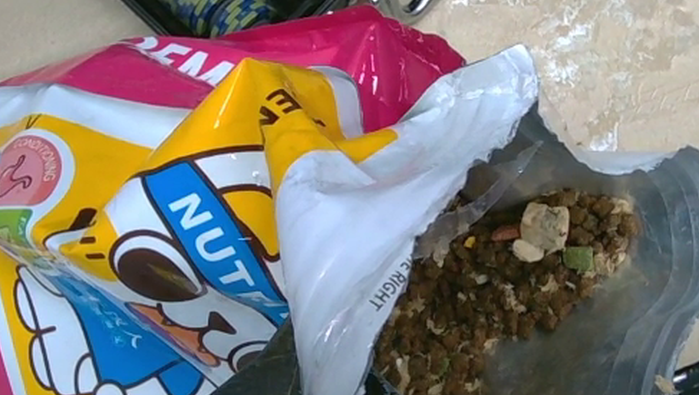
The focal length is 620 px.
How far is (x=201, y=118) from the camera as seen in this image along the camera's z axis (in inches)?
5.33

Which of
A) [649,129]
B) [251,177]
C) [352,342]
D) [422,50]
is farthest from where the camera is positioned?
[649,129]

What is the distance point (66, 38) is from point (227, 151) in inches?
11.27

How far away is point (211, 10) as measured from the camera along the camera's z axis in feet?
1.065

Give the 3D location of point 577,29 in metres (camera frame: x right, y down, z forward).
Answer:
(0.137, -0.100, 0.369)

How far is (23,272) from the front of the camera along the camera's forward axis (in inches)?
6.14

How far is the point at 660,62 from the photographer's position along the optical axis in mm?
368

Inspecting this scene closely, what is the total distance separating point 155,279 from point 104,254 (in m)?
0.013

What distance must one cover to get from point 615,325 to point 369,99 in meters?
0.145

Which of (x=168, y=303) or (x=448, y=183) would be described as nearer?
(x=448, y=183)

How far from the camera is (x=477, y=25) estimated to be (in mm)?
369

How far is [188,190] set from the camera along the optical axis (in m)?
0.131

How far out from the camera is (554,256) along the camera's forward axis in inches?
10.06

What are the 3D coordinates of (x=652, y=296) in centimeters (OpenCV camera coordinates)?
(11.6, 3.8, 23.2)

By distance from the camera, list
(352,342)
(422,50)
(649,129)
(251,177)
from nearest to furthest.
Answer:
(352,342), (251,177), (422,50), (649,129)

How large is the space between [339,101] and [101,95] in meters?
0.060

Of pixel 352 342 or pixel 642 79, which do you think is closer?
pixel 352 342

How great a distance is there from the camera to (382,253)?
3.84 inches

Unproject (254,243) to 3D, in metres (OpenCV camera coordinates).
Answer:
(-0.020, 0.010, 0.128)

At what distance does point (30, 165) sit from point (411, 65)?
0.102 metres

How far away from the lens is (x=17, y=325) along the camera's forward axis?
156mm

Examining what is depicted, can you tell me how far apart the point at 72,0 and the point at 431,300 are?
27.5 cm
